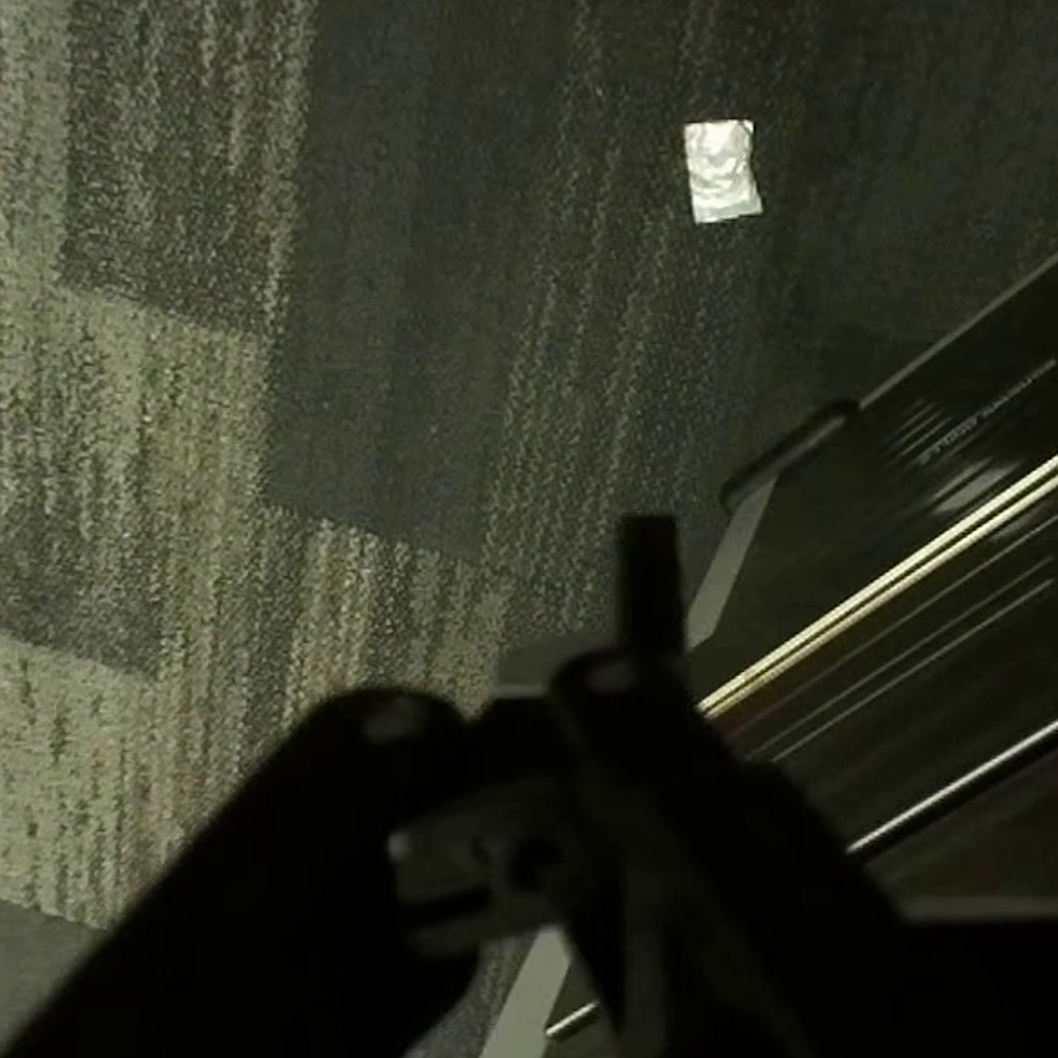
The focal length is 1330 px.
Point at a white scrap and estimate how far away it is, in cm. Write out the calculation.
Location: (721, 171)
Endpoints: (716, 121), (728, 220)
Span in pixels = √((728 - 716)² + (220 - 121)²) = 100 px
Actual span ≈ 6.5 cm
Distance = focal length × actual span / span in pixels = 1330 × 6.5 / 100 = 86.5 cm
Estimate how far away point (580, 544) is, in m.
1.008
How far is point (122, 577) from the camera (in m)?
1.111
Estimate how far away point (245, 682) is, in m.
1.117
